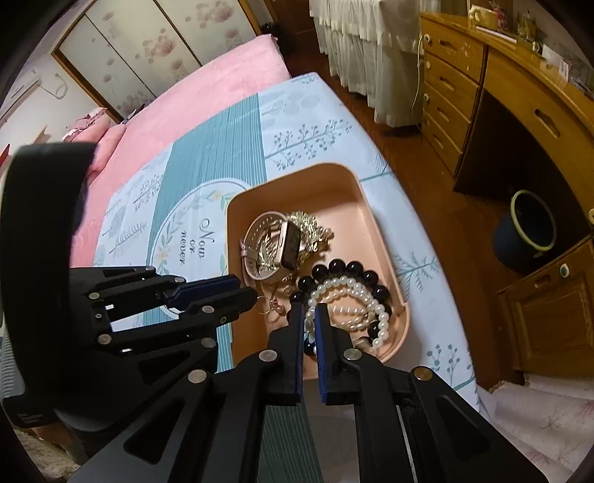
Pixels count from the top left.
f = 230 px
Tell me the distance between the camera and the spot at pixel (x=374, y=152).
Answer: around 24.8 cm
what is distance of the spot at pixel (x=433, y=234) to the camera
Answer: around 83.2 cm
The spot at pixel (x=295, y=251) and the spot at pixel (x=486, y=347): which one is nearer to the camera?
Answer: the spot at pixel (x=295, y=251)
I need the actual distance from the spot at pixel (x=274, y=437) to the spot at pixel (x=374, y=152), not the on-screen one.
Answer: around 32.9 cm
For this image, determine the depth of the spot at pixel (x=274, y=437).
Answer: around 16.5 cm
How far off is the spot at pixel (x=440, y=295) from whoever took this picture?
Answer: around 17.3 cm
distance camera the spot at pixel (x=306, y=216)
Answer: around 22.5 cm
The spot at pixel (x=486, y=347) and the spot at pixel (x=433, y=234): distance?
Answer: around 51.0 cm
